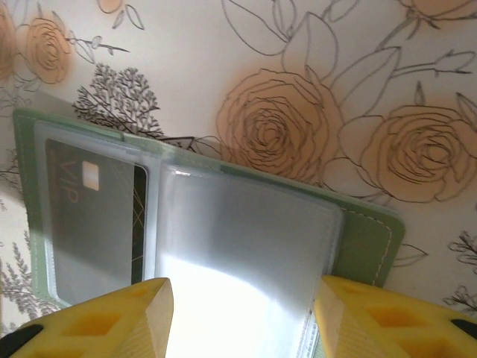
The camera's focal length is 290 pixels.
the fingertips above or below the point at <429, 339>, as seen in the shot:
above
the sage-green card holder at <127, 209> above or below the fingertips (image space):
above
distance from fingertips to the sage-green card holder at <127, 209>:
0.056 meters
